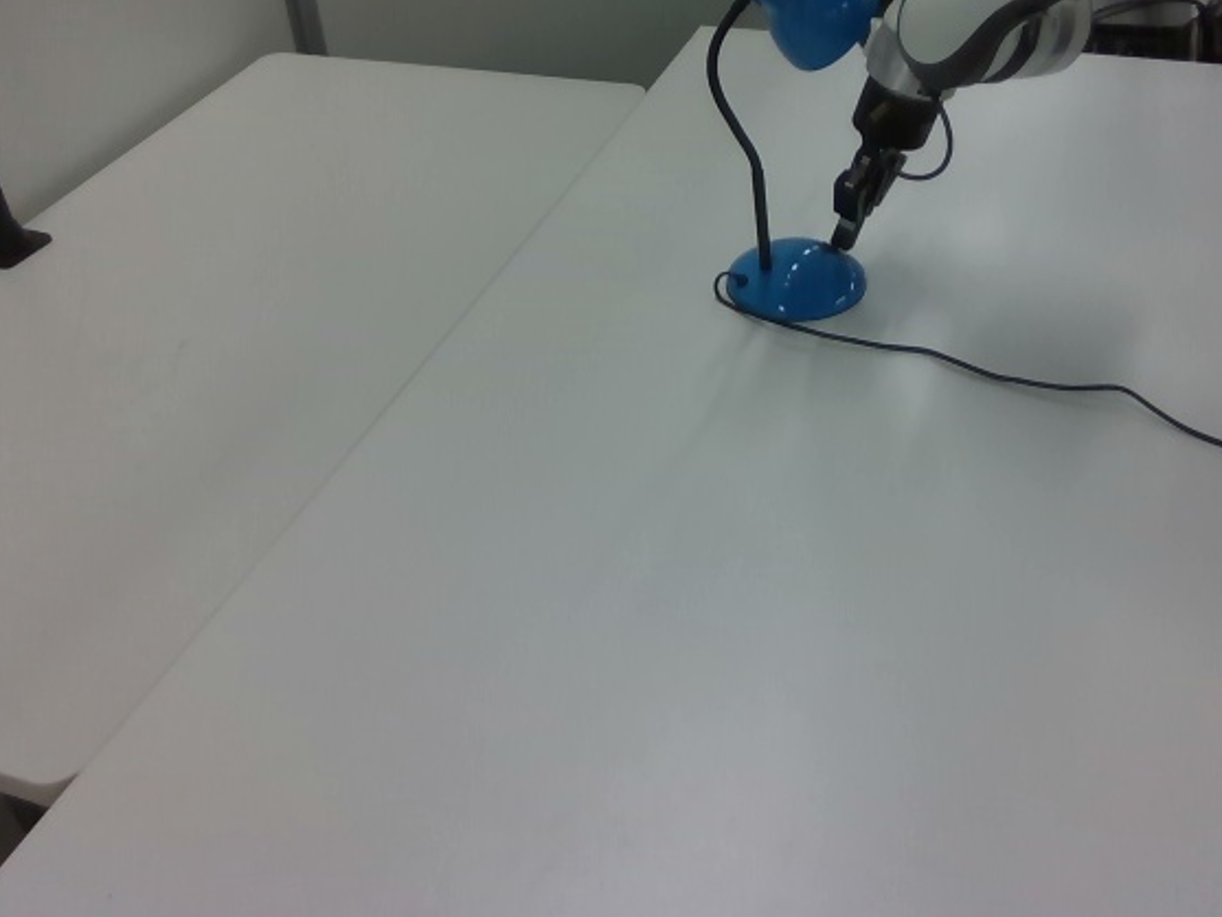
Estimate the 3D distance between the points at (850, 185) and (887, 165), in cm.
4.8
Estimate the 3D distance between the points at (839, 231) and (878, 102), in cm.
14.9
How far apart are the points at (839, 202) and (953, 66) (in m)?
0.245
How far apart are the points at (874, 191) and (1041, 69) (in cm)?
21.7
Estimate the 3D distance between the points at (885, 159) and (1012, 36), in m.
0.243
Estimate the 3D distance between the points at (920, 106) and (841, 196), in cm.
11.0
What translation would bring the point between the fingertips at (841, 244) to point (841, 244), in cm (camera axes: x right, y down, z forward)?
-0.1, 0.1, -0.6
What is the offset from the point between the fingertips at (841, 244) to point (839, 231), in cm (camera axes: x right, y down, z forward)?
-0.5, -1.1, -1.9
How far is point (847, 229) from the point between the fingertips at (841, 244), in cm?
2.8
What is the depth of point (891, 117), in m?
1.233
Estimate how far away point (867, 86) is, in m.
1.246
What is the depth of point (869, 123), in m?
1.247
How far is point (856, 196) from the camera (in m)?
1.258
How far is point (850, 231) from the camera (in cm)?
132.8
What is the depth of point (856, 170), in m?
1.262
